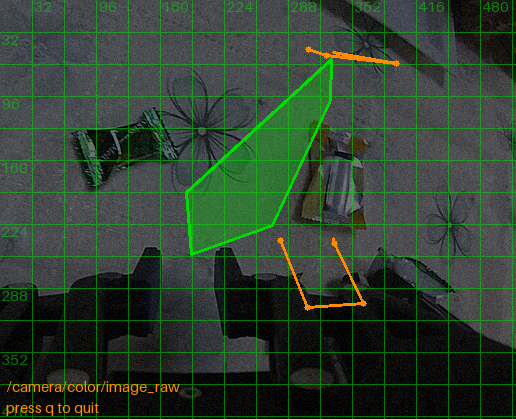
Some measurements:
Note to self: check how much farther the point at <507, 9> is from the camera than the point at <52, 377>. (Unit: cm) About 29.6 centimeters
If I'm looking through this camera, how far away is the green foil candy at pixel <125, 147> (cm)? About 21.9 centimeters
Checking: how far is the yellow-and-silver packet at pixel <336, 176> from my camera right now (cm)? About 28.3 centimeters
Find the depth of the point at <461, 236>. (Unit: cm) About 36.8 centimeters
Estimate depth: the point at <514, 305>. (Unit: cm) About 40.9 centimeters
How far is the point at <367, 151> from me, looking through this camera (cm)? About 31.5 centimeters
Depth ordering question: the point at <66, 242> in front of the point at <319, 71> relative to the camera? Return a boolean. True
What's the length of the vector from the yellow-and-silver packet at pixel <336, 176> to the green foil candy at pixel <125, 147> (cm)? About 14.4 centimeters
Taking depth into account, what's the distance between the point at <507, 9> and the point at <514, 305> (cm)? About 32.7 centimeters
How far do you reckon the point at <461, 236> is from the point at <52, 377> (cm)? About 38.6 centimeters
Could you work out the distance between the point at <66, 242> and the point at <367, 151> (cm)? About 22.7 centimeters
